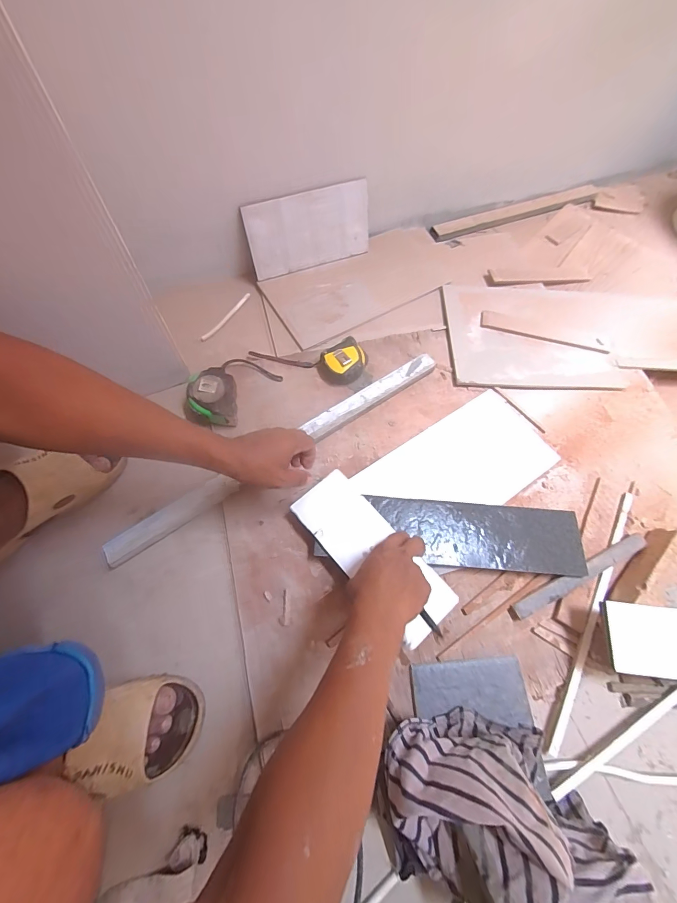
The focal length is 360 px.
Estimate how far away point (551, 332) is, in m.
0.682
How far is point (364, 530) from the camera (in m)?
0.499
